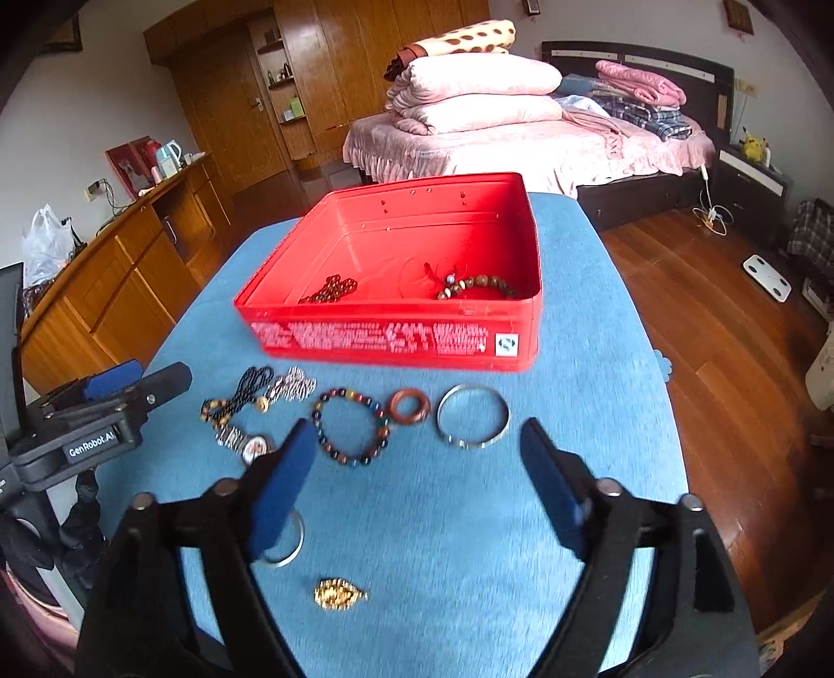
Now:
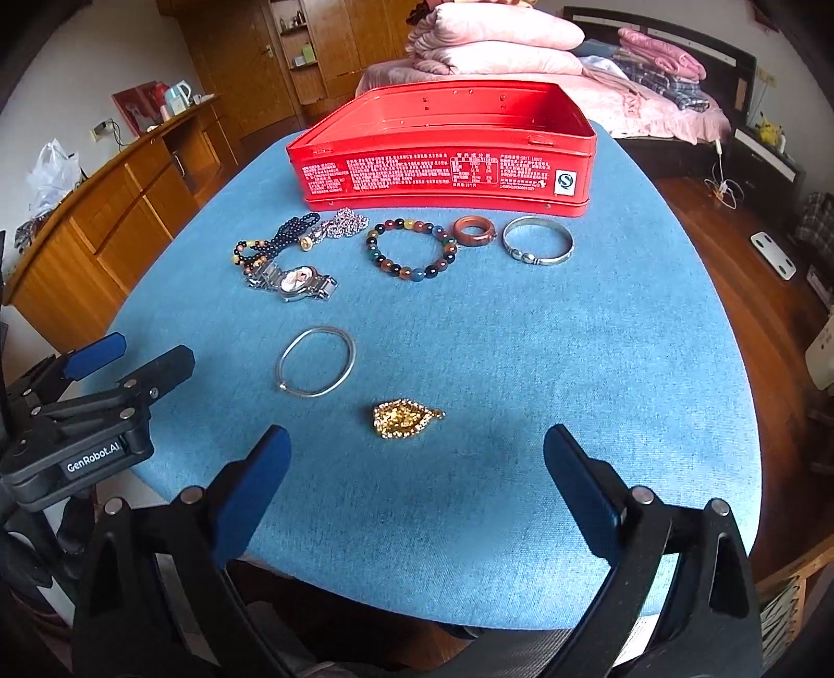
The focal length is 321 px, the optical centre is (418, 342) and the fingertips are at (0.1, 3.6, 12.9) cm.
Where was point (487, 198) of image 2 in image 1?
[427, 361]
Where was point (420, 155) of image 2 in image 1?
[355, 325]
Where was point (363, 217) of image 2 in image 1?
[310, 380]
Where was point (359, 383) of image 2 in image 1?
[307, 559]
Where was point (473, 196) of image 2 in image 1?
[412, 359]
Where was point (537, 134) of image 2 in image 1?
[470, 303]
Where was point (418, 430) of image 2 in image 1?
[349, 604]
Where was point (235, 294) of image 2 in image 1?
[206, 449]
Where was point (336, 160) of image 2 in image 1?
[279, 322]
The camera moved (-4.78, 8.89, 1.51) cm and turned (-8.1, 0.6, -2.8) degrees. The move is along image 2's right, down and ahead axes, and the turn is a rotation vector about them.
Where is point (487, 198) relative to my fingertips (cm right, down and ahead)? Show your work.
Same point in image 1: (427, 361)
Lens distortion: too large to triangulate
Depth ≈ 22.1 cm
Right of the camera ≈ 5.2 cm
Down from the camera ≈ -10.8 cm
From the fingertips = (right, down, depth) - fingertips = (5.2, -10.8, 22.1) - (0.1, 3.6, 12.9) = (5.1, -14.4, 9.2) cm
Between the fingers? no
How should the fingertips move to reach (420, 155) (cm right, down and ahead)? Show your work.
Same point in image 1: (355, 325)
Lens distortion: too large to triangulate
Depth ≈ 20.3 cm
Right of the camera ≈ 0.2 cm
Down from the camera ≈ -13.4 cm
From the fingertips = (right, down, depth) - fingertips = (0.2, -13.4, 20.3) - (0.1, 3.6, 12.9) = (0.1, -17.0, 7.4) cm
Between the fingers? no
